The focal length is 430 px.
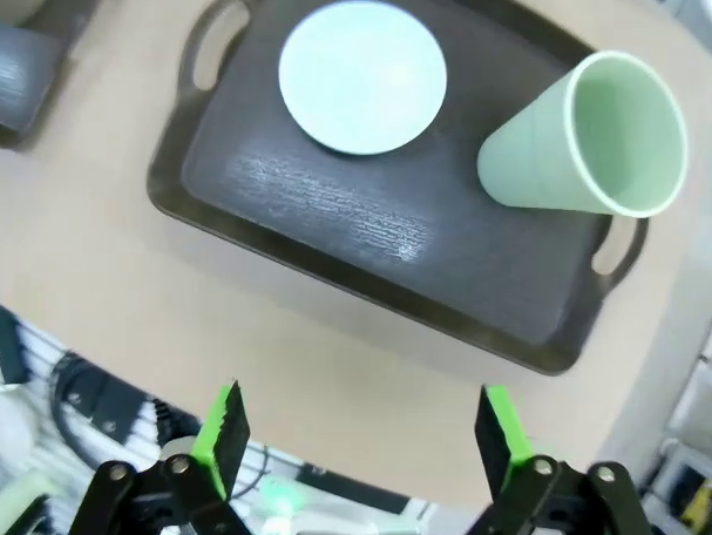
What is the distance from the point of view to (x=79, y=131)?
1.026 ft

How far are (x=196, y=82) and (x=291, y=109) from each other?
0.099 meters

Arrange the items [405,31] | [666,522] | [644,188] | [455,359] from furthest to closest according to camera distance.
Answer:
[666,522] > [455,359] > [405,31] > [644,188]

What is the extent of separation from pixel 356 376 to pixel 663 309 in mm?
324

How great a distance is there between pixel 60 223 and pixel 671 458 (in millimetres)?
2183

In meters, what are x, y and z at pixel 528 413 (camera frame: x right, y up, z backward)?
(0.163, -0.136, -0.362)

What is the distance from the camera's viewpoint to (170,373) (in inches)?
13.50

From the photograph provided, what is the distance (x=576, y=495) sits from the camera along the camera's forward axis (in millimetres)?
88

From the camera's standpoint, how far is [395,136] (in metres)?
0.274

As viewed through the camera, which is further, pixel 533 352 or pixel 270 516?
pixel 270 516

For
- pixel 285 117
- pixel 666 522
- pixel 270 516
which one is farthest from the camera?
pixel 666 522

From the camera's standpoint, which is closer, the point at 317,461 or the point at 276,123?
the point at 276,123

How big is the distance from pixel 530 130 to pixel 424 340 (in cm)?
19.6

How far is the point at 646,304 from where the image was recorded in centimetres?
35.9

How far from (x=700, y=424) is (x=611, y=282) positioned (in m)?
1.915

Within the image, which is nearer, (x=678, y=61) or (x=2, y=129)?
(x=2, y=129)

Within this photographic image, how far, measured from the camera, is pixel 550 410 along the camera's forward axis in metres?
0.363

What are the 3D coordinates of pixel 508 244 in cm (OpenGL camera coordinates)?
(12.8, 2.0, -34.2)

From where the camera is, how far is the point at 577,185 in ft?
0.619

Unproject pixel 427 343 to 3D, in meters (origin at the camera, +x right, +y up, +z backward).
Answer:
(0.060, -0.063, -0.350)

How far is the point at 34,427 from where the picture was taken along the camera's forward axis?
463 millimetres

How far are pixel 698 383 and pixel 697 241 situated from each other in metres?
0.634

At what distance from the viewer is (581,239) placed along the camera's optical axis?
34.7 centimetres
